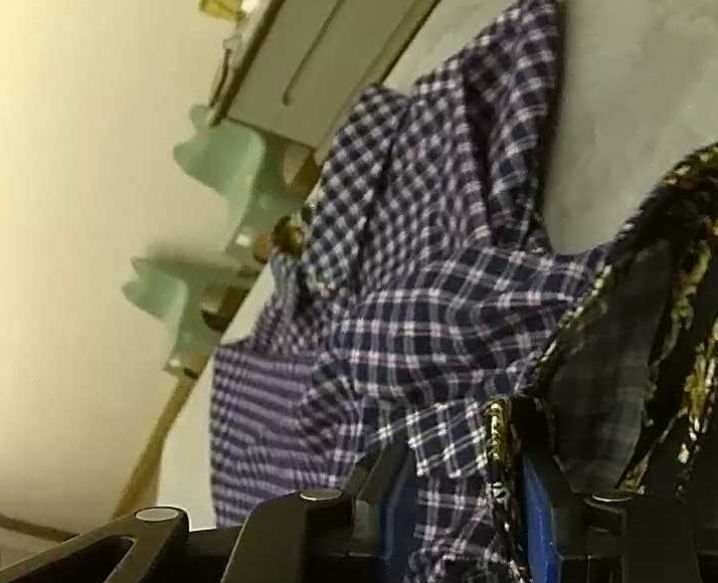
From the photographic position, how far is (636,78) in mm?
231

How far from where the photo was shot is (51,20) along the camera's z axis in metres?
1.814

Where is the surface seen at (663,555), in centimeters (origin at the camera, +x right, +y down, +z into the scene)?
(3.3, 2.9, 7.5)

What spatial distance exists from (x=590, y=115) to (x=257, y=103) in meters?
1.473

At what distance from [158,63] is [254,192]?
0.449m

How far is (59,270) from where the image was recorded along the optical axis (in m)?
2.680

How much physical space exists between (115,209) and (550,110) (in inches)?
90.81

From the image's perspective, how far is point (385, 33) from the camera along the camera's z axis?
146.8cm

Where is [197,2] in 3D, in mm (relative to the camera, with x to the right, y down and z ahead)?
(-418, -716, 1769)

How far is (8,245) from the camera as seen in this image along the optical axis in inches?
101.16

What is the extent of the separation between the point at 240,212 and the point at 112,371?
61.51 inches

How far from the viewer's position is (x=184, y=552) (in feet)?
0.289

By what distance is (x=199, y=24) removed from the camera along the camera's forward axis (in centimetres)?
182.7

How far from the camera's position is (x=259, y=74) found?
1.584 metres

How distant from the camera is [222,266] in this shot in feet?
8.609

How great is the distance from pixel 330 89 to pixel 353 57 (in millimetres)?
106

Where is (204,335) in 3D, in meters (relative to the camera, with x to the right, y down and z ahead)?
(-0.545, 0.150, 2.625)

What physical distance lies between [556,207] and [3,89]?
85.14 inches
